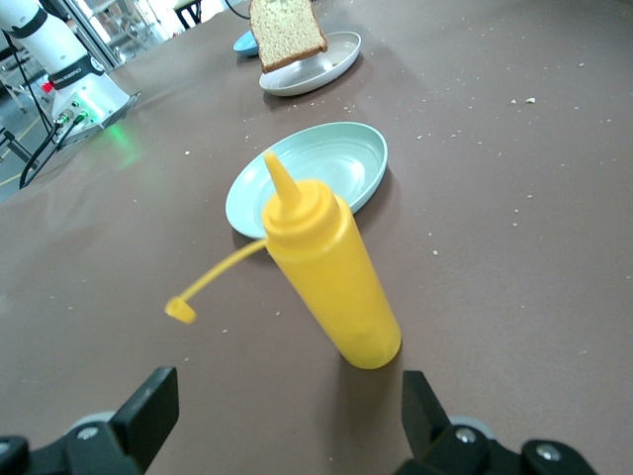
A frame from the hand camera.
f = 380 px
Input: from the fingertips, is the bottle at (x=315, y=244) under 1 inch away
Output: No
Input: left or right for the mint-green plate at (x=341, y=153)
Output: Right for the mint-green plate at (x=341, y=153).
Input: Please tell me the depth of the mint-green plate at (x=341, y=153) as seen from the camera.
Output: Depth: 18.6 inches.
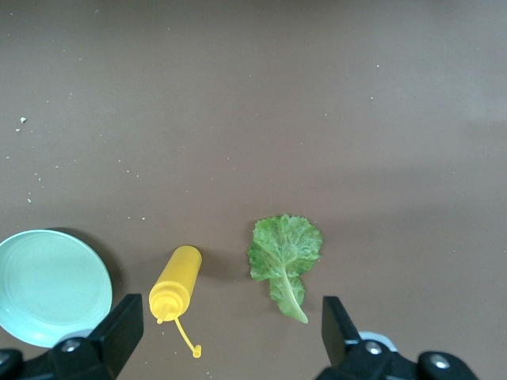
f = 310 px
Input: from the fingertips, is the lettuce at (x=286, y=245) under 5.2 inches away
Output: No
Input: left or right for the bottle at (x=173, y=288)
Output: Left for the bottle at (x=173, y=288).
Input: Please tell me the depth of the bottle at (x=173, y=288) as seen from the camera.
Output: Depth: 13.9 inches.
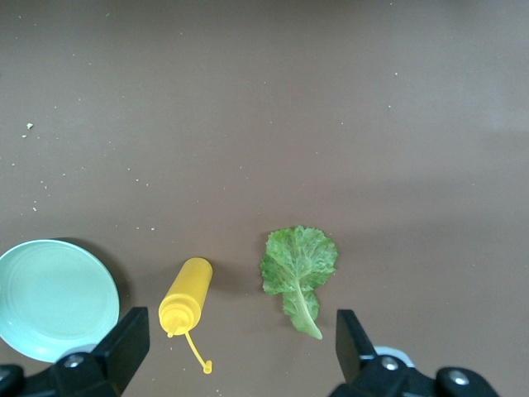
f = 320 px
Input: from the fingertips, is the lettuce at (x=300, y=256) under 7 inches away
Output: No
Input: left or right for the bottle at (x=183, y=303)
Output: Left for the bottle at (x=183, y=303).
Input: Please tell me the depth of the bottle at (x=183, y=303) as seen from the camera.
Output: Depth: 13.9 inches.
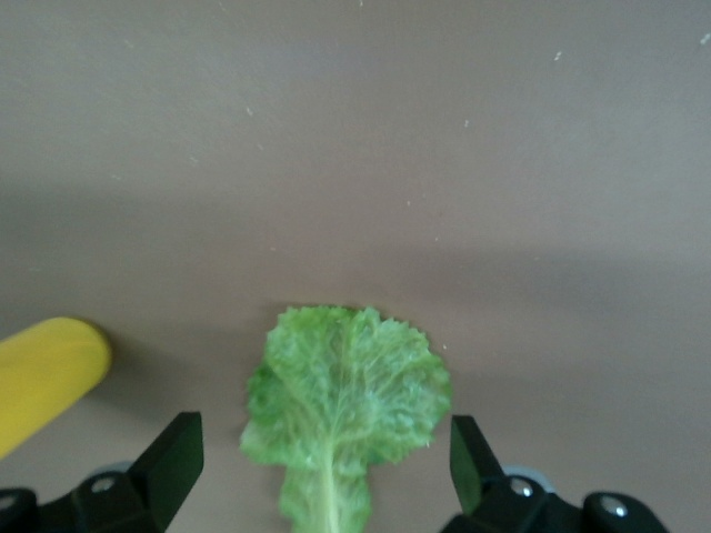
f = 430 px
Input: from the fingertips, is the lettuce at (x=349, y=388) under 2 inches away
Output: No
